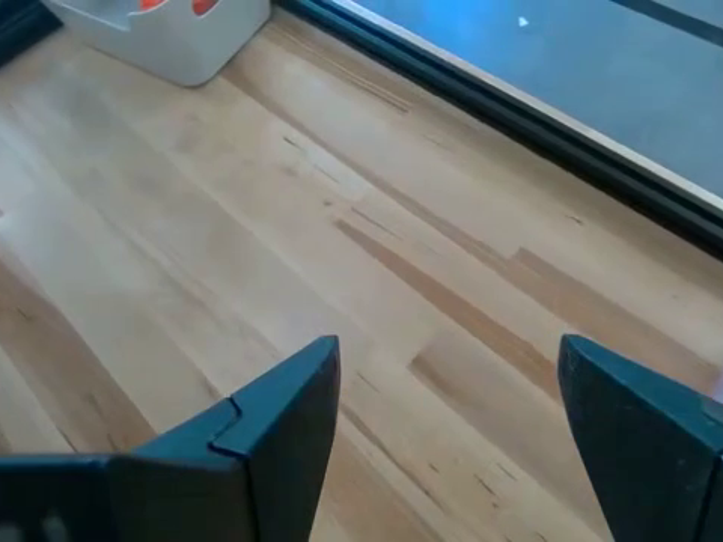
Of the two, point x=321, y=92 and point x=595, y=146, the one nearest the camera is point x=595, y=146.
Measured from the camera, point x=401, y=280 is 33.2 cm away.
The distance separating point x=321, y=92 and point x=675, y=155 is roughly 119.7 cm.
Of point x=675, y=155 and point x=27, y=256, the shallower in depth is point x=27, y=256.
Out of point x=229, y=300 and point x=312, y=60, closest to the camera is point x=229, y=300.
